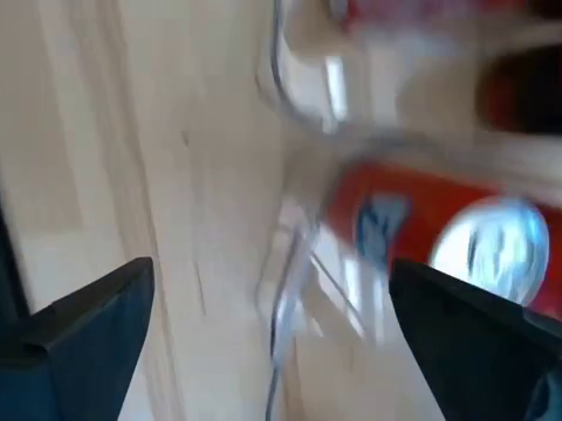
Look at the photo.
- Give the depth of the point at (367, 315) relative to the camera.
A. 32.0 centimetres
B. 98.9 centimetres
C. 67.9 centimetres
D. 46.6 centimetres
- A
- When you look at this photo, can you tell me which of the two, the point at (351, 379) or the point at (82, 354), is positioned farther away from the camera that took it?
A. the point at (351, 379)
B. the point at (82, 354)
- A
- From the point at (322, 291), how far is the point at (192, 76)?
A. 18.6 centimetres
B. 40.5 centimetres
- A
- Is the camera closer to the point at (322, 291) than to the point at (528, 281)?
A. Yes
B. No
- B
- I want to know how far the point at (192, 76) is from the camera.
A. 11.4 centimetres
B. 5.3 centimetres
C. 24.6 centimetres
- C
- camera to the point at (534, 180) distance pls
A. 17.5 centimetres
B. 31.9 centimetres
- B
